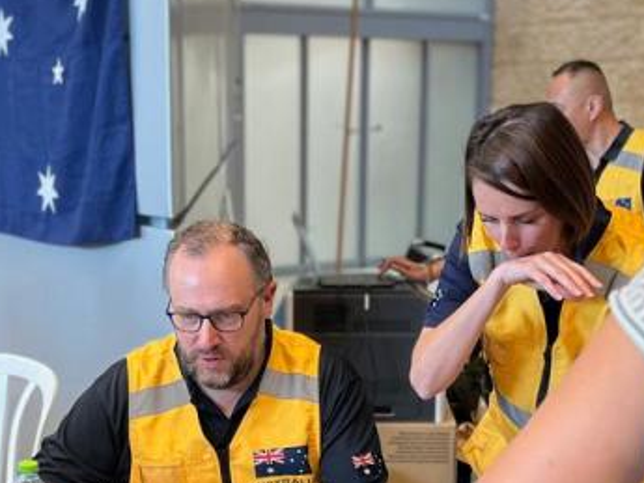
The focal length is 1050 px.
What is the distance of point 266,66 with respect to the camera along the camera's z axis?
646 cm

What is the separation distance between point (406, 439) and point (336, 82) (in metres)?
3.90

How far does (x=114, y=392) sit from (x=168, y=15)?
1.37 metres

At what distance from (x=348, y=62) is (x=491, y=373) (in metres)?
4.66

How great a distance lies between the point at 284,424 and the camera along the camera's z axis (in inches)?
83.2

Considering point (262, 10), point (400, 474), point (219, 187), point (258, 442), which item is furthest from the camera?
point (262, 10)

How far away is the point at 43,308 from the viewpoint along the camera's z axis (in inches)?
147

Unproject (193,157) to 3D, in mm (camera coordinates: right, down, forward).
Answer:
(-443, -287, 3561)

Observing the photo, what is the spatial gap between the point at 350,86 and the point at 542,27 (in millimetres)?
1316

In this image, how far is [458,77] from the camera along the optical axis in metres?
7.28

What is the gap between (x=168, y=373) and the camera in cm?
214

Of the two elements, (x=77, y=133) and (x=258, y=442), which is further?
(x=77, y=133)

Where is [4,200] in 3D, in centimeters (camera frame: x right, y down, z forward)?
(-117, -15, 380)

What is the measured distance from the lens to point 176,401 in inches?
83.4

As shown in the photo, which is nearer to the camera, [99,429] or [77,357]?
[99,429]

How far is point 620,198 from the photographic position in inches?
135

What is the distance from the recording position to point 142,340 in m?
3.24

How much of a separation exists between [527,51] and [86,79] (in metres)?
4.17

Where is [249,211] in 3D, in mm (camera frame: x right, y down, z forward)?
(-466, -189, 6605)

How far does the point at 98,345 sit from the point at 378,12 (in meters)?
3.83

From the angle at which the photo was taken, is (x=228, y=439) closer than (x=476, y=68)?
Yes

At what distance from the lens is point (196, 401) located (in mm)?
2115

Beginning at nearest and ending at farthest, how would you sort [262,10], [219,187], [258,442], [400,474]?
[258,442]
[400,474]
[219,187]
[262,10]
